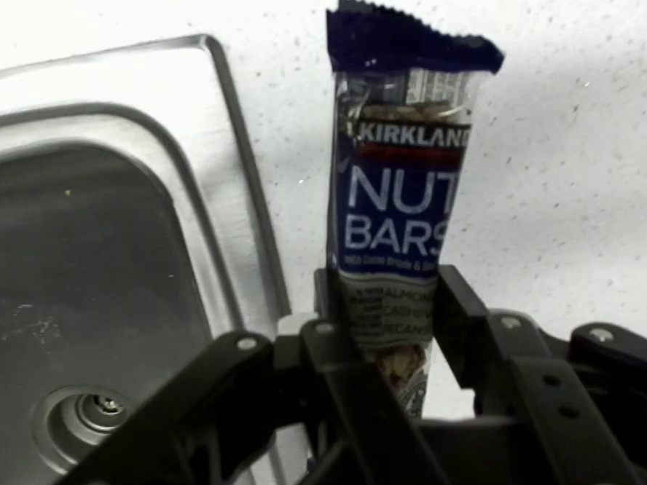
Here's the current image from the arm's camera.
- d_depth(the point at x=242, y=294, the point at x=545, y=448) (cm): 22.2
- Euclidean distance the point at x=242, y=294 to the white countertop @ x=606, y=169 (cm): 21.0
- camera-to-white countertop @ x=606, y=169 distance (cm): 29.6
- the point at x=468, y=178 distance from lens (cm): 29.2
